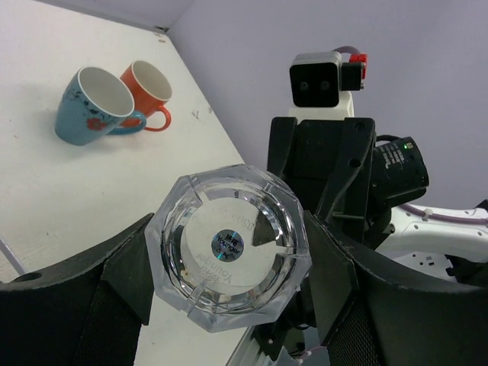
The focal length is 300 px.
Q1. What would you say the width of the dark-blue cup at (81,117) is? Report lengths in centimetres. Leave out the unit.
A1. 10.0

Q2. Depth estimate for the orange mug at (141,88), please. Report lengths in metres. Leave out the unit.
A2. 0.468

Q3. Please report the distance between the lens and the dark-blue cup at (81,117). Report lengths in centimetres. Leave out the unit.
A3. 38.8

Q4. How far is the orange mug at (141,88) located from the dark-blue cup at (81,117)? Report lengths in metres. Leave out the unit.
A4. 0.114

